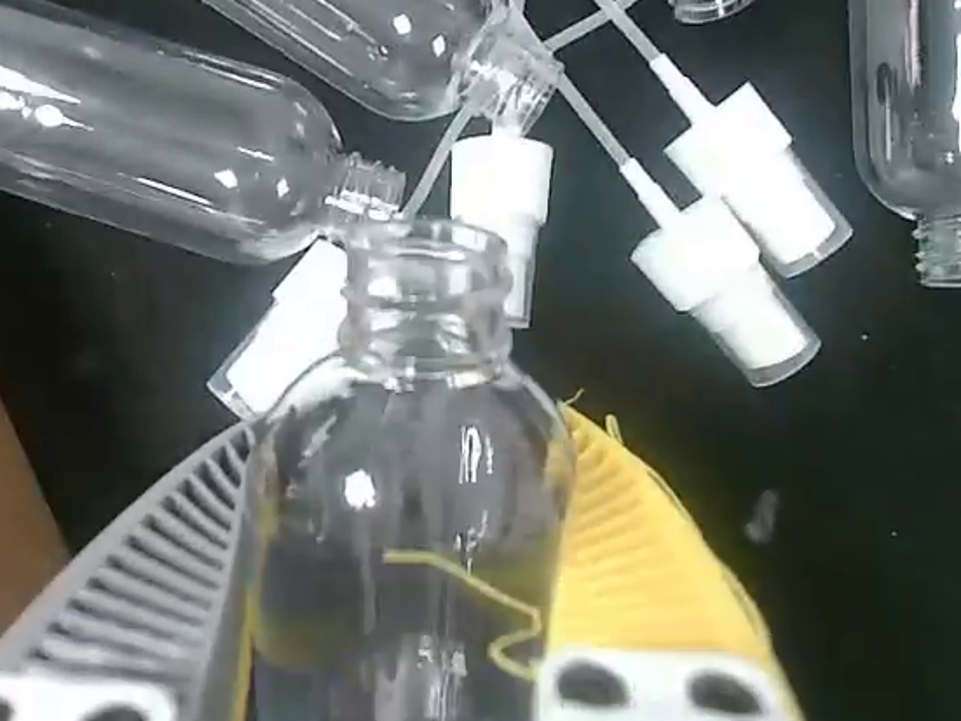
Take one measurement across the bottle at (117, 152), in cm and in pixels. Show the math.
Actual size: about 4.4 cm
Opposite edges: (97, 219), (152, 38)
Size in the image = sqrt((152 - 97)^2 + (219 - 38)^2) = 189 px
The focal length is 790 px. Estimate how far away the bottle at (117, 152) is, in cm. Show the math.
Depth = focal length * actual size / size in the image = 790 * 4.4 / 189 = 18.4 cm
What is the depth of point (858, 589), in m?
0.184
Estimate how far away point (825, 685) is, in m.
0.182
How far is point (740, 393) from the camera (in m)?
0.192
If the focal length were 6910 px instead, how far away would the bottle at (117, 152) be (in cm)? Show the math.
Depth = focal length * actual size / size in the image = 6910 * 4.4 / 189 = 160.9 cm
